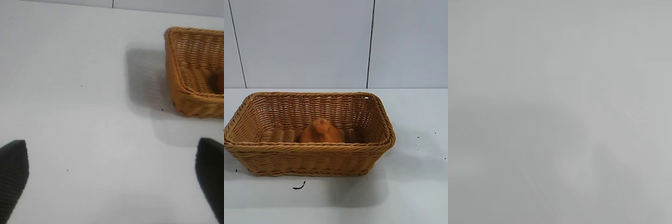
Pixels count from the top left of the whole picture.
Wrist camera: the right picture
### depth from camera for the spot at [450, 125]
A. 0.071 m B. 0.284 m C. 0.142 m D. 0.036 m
B

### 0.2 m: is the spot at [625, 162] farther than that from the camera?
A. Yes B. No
A

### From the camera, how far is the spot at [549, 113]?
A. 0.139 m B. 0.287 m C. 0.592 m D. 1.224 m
B

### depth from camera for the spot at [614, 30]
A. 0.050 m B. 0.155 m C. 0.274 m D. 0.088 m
C

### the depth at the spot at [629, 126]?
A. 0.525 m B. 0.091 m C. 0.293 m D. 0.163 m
C

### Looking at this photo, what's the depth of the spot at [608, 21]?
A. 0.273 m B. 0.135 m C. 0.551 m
A

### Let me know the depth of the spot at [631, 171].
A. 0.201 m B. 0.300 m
B

